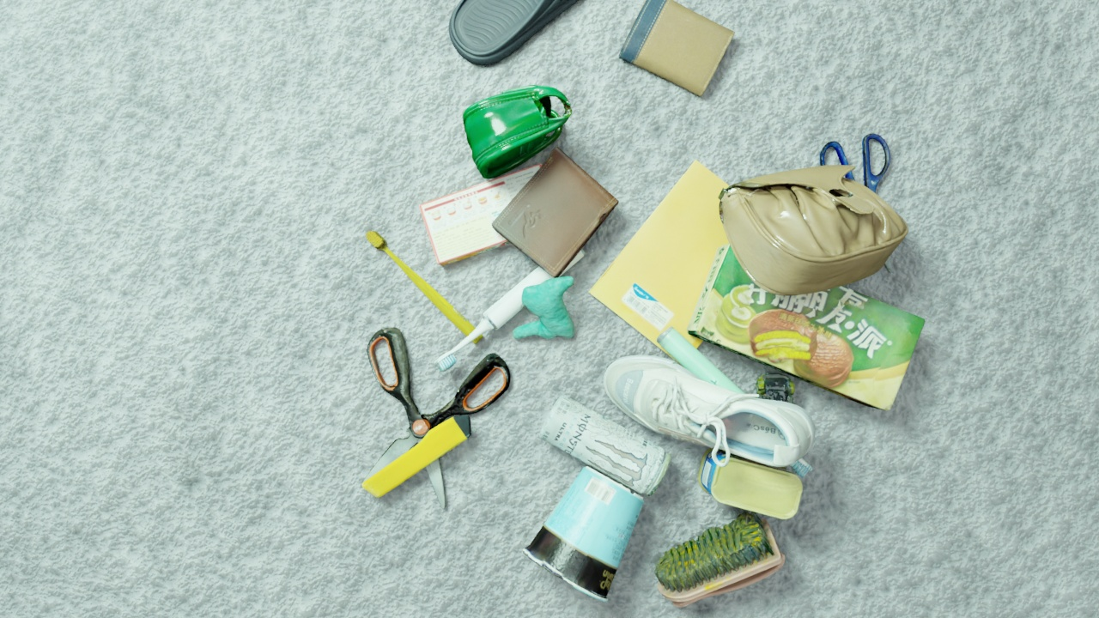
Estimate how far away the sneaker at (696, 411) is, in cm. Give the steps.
Edge pixels: (603, 375), (809, 448)
Physical span across the view ≈ 23.8 cm
Apparent span = sqrt((809 - 603)^2 + (448 - 375)^2) = 219 px
Focal length ≈ 790 px
Distance = focal length * physical span / apparent span = 790 * 23.8 / 219 = 85.9 cm
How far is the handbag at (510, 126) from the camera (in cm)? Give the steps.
Edge pixels: (469, 146), (570, 105)
Physical span across the view ≈ 12.5 cm
Apparent span = sqrt((570 - 469)^2 + (146 - 105)^2) = 109 px
Distance = focal length * physical span / apparent span = 790 * 12.5 / 109 = 90.6 cm
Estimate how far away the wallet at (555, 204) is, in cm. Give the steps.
Edge pixels: (589, 174), (523, 253)
Physical span across the view ≈ 11.9 cm
Apparent span = sqrt((589 - 523)^2 + (253 - 174)^2) = 103 px
Distance = focal length * physical span / apparent span = 790 * 11.9 / 103 = 91.3 cm
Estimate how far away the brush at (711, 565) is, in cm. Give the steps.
Edge pixels: (658, 589), (774, 536)
Physical span across the view ≈ 14.5 cm
Apparent span = sqrt((774 - 658)^2 + (589 - 536)^2) = 128 px
Distance = focal length * physical span / apparent span = 790 * 14.5 / 128 = 89.5 cm
